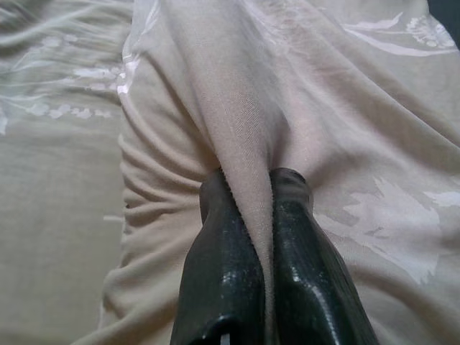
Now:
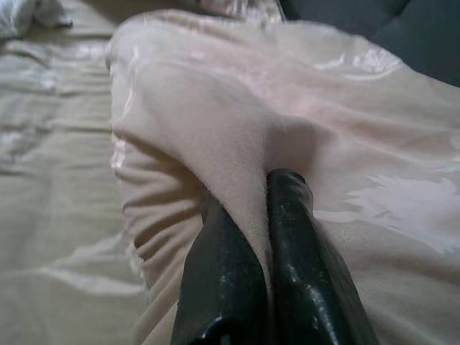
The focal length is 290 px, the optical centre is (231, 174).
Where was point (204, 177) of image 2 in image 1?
moved
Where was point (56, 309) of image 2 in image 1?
hidden
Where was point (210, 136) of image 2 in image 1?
moved
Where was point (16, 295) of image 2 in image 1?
hidden
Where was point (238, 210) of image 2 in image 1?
moved
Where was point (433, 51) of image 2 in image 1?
out of view
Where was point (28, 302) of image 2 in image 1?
hidden
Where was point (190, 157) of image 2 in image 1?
moved
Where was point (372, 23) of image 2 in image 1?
out of view
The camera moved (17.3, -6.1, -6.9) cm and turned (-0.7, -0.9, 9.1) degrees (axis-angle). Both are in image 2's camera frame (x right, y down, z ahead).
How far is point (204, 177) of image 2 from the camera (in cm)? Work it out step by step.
Same point in image 1: it moved, so can't triangulate
Depth by eye: about 7.2 cm
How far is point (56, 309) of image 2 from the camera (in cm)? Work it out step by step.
Same point in image 1: hidden, so can't triangulate
Depth by eye: about 19.5 cm
